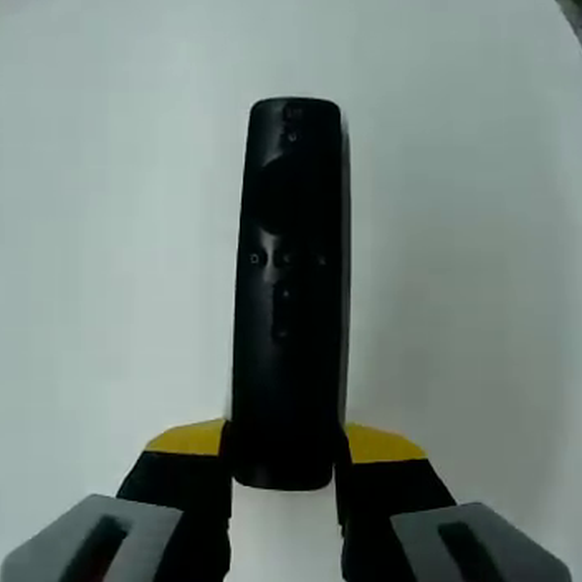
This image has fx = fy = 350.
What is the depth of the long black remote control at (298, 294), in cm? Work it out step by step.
Physical span ≈ 3.7 cm
Opposite edges: (237, 291), (346, 297)
Apparent span = √((346 - 237)² + (297 - 291)²) = 109 px
Depth = focal length × physical span / apparent span = 350 × 3.7 / 109 = 11.9 cm
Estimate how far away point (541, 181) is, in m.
0.14
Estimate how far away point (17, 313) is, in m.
0.14
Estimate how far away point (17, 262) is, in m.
0.14
